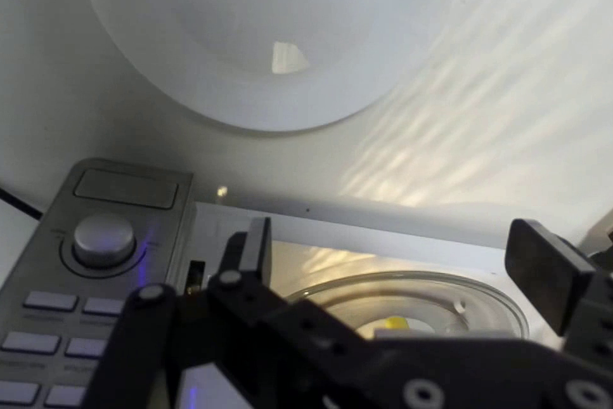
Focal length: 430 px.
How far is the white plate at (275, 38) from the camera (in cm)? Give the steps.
Actual size ≈ 18.3 cm
Edge pixels: (114, 41), (432, 41)
Apparent size = 432 - 114 = 318 px
Distance from the camera = focal length * actual size / apparent size = 430 * 18.3 / 318 = 24.7 cm
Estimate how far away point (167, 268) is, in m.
0.247
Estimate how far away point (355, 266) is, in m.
0.340
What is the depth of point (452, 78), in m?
0.282
